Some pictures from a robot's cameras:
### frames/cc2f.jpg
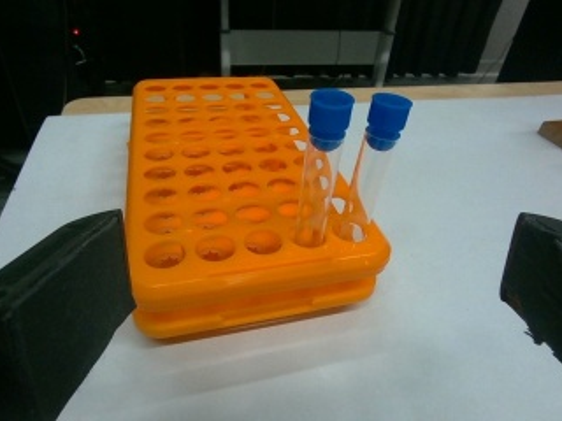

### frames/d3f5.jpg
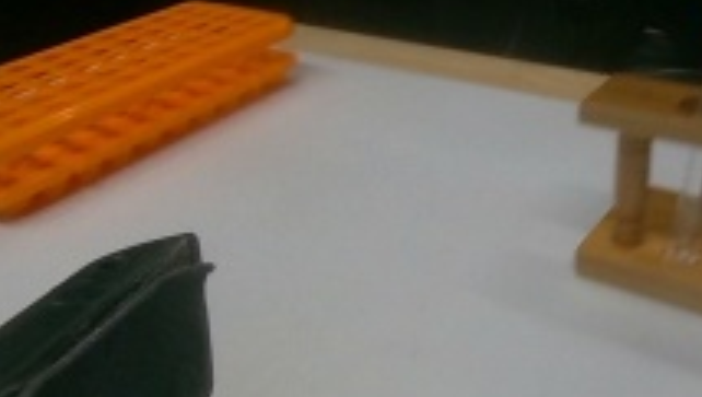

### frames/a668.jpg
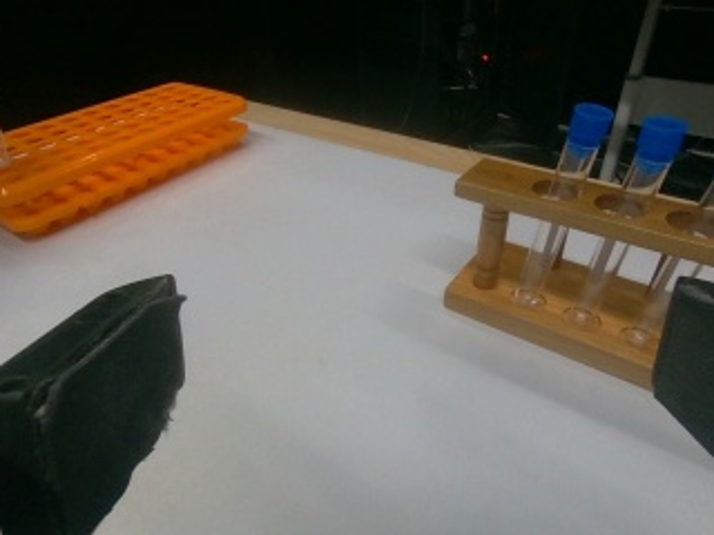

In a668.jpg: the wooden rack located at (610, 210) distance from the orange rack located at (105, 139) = 39.5 cm
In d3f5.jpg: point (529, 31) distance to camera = 162.7 cm
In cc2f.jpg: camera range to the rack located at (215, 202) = 20.3 cm
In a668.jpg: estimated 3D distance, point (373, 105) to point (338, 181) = 125.5 cm
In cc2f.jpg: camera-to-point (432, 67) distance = 245.1 cm
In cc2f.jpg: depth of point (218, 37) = 167.5 cm
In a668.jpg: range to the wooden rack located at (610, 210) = 22.6 cm
